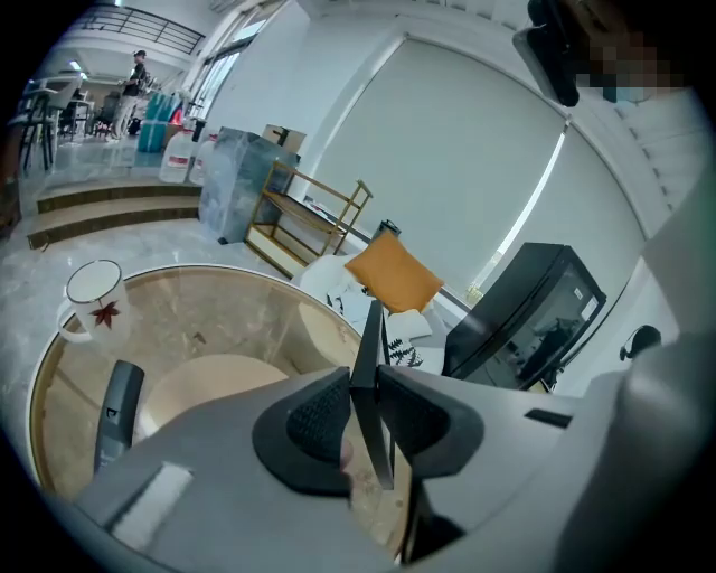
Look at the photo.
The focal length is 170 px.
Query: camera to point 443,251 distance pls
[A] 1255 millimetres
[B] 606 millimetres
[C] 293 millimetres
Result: A
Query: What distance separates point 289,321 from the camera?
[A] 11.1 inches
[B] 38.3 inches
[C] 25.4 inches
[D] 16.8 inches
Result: D
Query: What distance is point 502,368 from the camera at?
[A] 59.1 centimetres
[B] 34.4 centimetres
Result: A
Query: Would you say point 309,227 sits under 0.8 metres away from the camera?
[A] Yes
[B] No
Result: B
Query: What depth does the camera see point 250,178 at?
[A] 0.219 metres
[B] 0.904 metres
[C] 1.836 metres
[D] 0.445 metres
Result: B
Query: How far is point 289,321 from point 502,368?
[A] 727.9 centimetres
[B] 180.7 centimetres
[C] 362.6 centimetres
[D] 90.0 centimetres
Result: D
